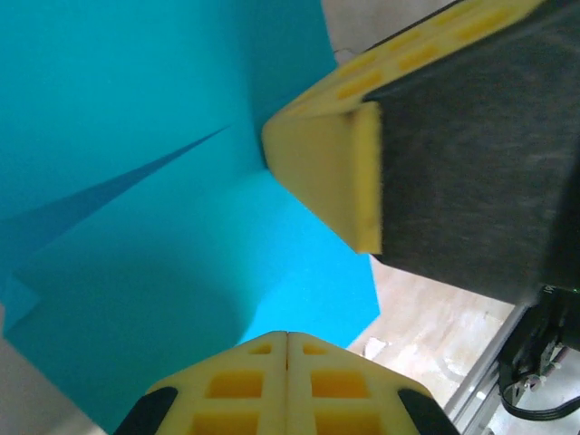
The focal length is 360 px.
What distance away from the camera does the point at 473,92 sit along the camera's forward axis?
5.4cm

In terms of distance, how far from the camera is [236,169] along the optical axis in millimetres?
90

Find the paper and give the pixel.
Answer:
[137,137]

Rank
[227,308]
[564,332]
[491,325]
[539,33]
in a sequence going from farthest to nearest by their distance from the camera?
[564,332] → [491,325] → [227,308] → [539,33]

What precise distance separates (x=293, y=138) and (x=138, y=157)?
0.109 feet

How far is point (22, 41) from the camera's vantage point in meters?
0.061

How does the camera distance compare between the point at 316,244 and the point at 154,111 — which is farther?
the point at 316,244

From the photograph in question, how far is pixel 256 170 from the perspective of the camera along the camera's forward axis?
0.308 feet

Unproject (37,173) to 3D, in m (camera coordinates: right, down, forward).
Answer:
(-0.045, -0.009, 0.065)

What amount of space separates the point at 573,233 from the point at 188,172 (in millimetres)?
78

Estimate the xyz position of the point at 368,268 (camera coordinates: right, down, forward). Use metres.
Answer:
(0.032, 0.018, 0.136)

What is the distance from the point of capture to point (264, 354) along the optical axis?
0.079 m

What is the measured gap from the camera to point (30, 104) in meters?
0.063

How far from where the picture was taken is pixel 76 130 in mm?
67

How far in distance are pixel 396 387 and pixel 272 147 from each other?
59 millimetres

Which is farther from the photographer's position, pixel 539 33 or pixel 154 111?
pixel 154 111

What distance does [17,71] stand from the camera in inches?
2.40

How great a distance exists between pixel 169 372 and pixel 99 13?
0.081 m
